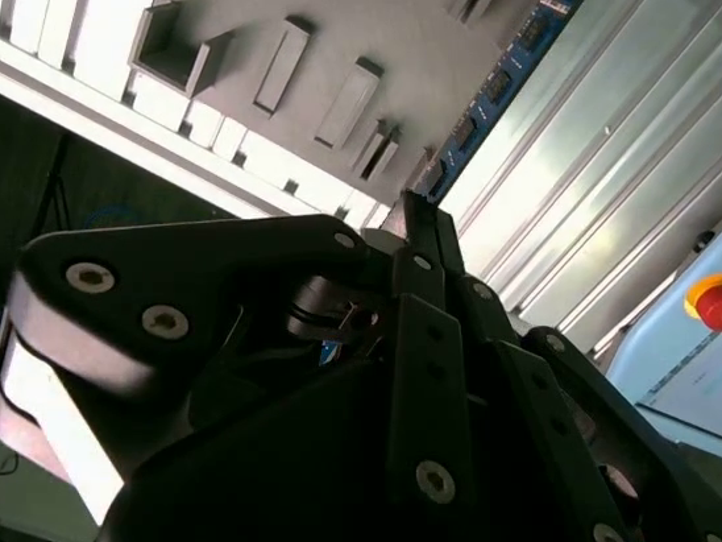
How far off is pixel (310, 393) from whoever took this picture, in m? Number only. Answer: 0.080
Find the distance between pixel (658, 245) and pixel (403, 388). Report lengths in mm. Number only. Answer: 358
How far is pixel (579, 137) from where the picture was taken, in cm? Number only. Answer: 33.3
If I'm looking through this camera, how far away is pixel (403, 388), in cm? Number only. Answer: 8.0
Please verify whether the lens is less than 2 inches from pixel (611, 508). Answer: Nope.
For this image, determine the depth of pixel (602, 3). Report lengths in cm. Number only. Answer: 29.1
